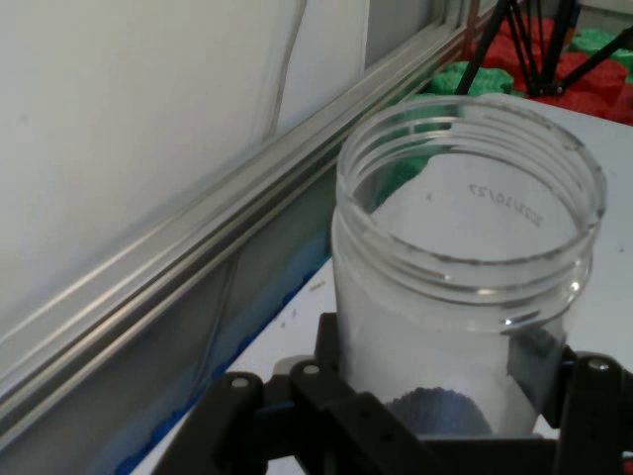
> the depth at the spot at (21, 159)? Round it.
Depth: 49 cm.
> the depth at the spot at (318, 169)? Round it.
Depth: 77 cm.
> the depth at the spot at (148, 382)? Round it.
Depth: 76 cm.
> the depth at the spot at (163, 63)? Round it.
Depth: 58 cm.
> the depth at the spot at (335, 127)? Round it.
Depth: 78 cm.
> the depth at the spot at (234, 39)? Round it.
Depth: 66 cm.
